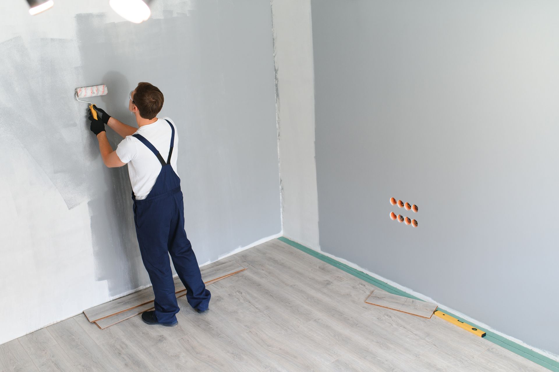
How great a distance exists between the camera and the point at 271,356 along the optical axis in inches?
100

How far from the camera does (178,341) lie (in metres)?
2.71

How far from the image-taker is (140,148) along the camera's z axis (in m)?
2.55

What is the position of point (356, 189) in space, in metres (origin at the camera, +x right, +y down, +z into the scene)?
(0.52, 0.02, 3.26)

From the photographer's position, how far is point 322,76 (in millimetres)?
3285

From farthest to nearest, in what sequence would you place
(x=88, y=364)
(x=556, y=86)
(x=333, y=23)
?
(x=333, y=23) → (x=88, y=364) → (x=556, y=86)

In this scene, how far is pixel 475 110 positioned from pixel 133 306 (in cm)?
232

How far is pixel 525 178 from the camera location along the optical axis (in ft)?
7.56

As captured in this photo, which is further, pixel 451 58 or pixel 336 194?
pixel 336 194

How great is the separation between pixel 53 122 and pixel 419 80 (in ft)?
6.76

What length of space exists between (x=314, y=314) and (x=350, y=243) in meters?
0.70

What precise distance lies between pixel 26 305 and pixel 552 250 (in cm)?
285

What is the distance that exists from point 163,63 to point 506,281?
2380mm

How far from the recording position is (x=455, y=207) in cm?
265

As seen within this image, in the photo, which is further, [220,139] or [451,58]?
[220,139]

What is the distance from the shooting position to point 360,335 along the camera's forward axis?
2.67m

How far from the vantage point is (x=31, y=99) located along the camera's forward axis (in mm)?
2664

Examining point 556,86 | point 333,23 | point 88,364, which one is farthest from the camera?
point 333,23

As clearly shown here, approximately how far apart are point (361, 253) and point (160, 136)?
1.59 meters

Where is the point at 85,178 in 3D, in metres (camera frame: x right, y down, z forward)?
(-1.17, -0.04, 2.92)

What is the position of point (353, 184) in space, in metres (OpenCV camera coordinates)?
(0.50, -0.01, 3.27)

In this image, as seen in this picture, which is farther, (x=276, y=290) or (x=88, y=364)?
(x=276, y=290)

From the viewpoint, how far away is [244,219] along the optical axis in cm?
376
